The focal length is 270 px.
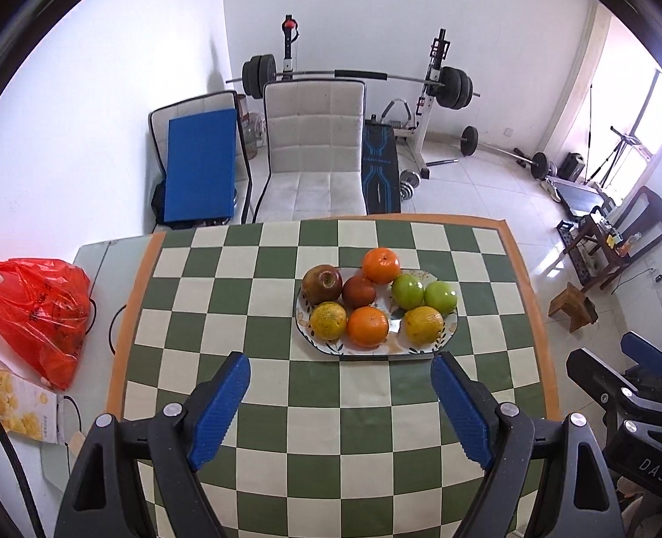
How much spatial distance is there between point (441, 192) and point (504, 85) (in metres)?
1.30

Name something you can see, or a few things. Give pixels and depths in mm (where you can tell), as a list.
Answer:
- printed box (18, 410)
- oval patterned plate (418, 354): 418 mm
- white chair (313, 154): 1081 mm
- red plastic bag (40, 307)

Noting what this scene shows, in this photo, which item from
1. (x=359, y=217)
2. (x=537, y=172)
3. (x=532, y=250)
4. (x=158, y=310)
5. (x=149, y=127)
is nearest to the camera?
(x=158, y=310)

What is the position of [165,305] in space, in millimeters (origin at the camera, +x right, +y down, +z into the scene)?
(-329, 69, 457)

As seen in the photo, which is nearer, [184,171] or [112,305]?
[112,305]

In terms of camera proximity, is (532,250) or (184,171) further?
(532,250)

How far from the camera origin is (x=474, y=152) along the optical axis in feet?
7.09

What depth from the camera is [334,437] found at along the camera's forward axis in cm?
34.5

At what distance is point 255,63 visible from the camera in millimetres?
1251

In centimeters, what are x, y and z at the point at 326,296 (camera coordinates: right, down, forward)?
(-0.6, 4.3, 41.3)

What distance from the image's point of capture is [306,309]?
442mm

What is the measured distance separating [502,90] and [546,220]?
1.22m

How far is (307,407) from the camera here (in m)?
0.37

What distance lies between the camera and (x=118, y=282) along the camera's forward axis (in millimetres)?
481

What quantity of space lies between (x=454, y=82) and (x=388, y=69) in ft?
1.77

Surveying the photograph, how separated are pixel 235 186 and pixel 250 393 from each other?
3.150 feet

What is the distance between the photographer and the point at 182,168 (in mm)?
886

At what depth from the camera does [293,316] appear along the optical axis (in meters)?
0.45
